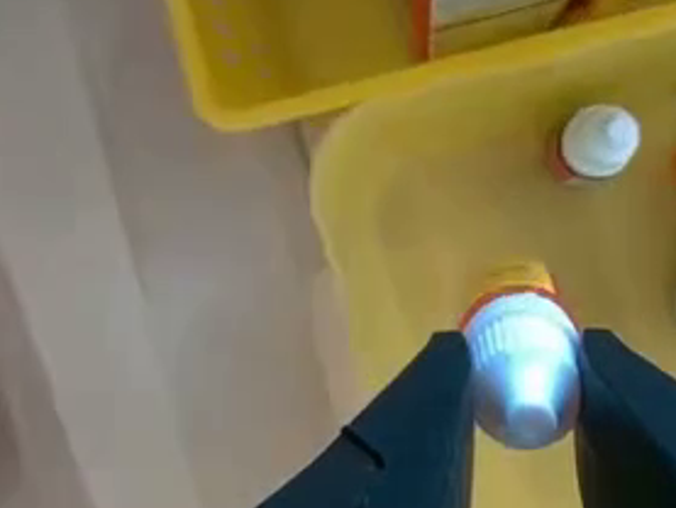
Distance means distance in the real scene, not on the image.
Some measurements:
Please determine how far apart pixel x=176, y=279 and pixel x=318, y=69 are. Tell me briefly.
=> Just about 0.072 m.
Please determine how far apart pixel x=198, y=89 and pixel x=594, y=245 are. Tell me briefly.
=> Just about 0.118 m.
Please determine how far apart pixel x=291, y=377 and pixel x=84, y=370 are. Tell me briefly.
=> Just about 0.058 m.
camera to pixel x=318, y=69 distance pls
Answer in a sentence.
=> It's roughly 0.229 m from the lens.
How far away from the viewer does pixel x=198, y=89 sit? Tell me briefly.
=> Approximately 0.173 m.
Checking: how far is pixel x=84, y=370 from my camera right now? Answer in a sentence.
=> That's 0.236 m.
Depth reading at pixel x=486, y=225? Answer in a sentence.
=> It's about 0.225 m away.
Give me the range from the camera to pixel x=176, y=279. Tell me briefly.
=> Maybe 0.234 m.
